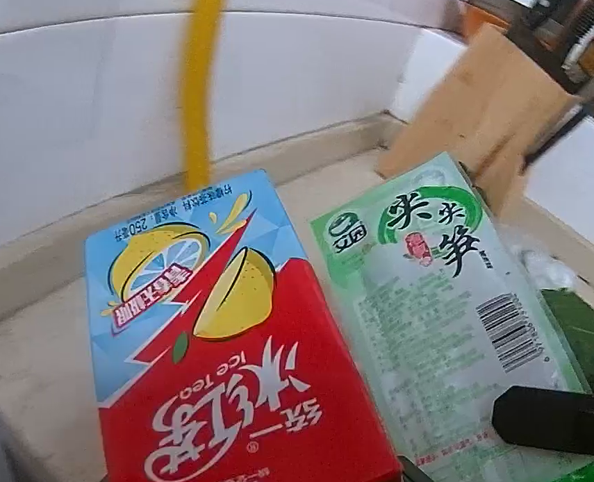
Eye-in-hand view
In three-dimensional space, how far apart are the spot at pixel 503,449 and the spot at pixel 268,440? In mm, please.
~100 mm

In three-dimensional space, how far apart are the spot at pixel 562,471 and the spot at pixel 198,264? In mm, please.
~137 mm

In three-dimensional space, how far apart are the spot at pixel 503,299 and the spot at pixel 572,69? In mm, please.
~351 mm

